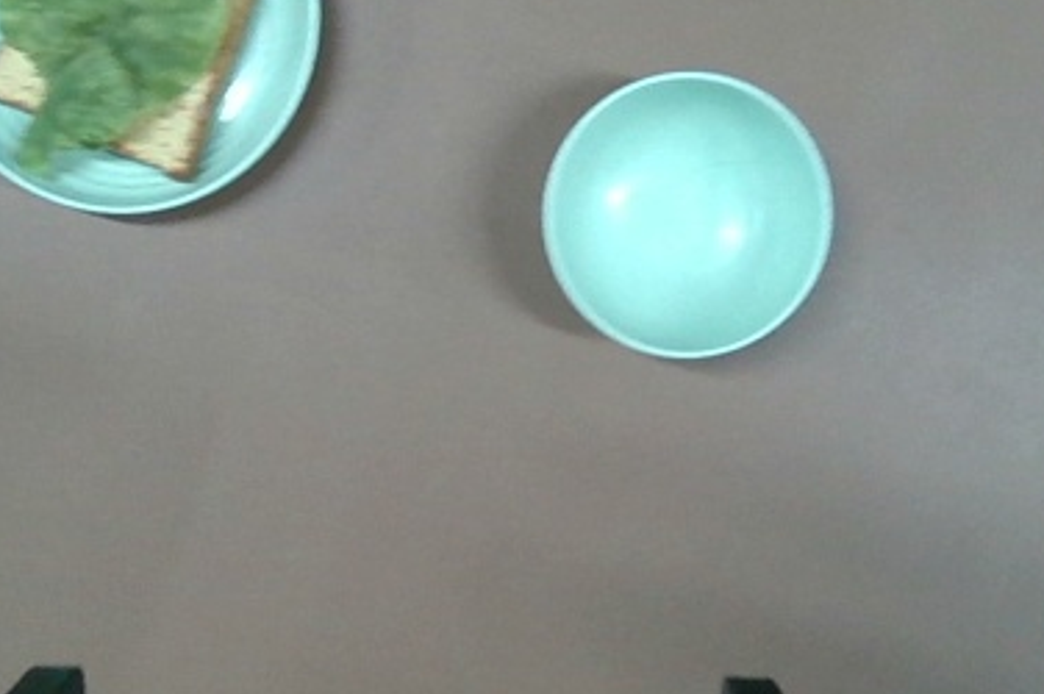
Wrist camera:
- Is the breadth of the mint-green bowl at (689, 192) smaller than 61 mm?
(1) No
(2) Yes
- (1) No
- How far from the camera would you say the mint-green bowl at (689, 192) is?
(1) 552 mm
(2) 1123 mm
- (1) 552 mm
